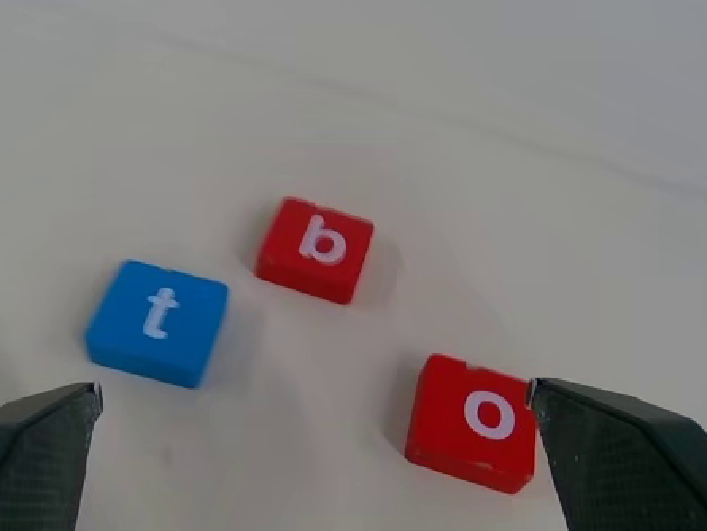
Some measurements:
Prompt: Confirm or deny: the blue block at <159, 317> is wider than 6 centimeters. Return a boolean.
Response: false

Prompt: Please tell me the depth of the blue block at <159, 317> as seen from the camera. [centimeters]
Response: Maybe 17.1 centimeters.

